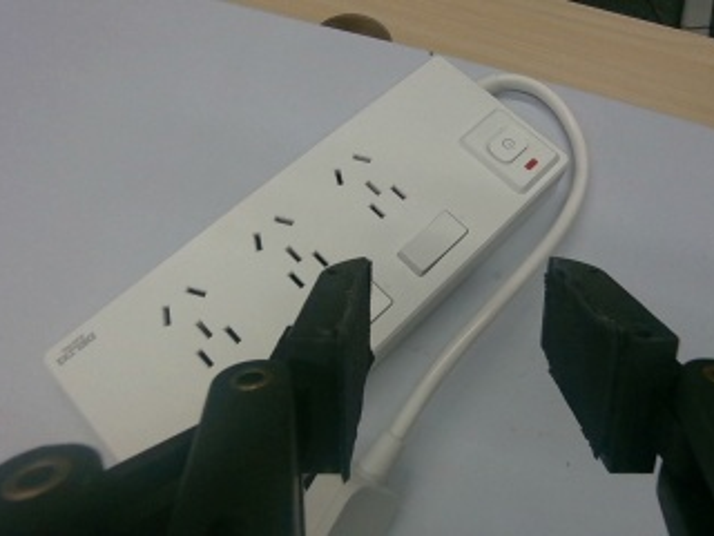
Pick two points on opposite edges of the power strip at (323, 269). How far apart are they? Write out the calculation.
Actual size ≈ 20.8 cm
Endpoints: (105, 438), (518, 119)
Size in pixels = √((518 - 105)² + (438 - 119)²) = 522 px
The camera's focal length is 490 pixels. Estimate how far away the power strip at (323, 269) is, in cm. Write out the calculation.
Distance from the camera = focal length × actual size / size in pixels = 490 × 20.8 / 522 = 19.5 cm
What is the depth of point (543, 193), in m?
0.218
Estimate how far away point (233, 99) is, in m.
0.251
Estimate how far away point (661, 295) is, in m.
0.224
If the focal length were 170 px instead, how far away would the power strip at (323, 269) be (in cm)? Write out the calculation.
Distance from the camera = focal length × actual size / size in pixels = 170 × 20.8 / 522 = 6.8 cm
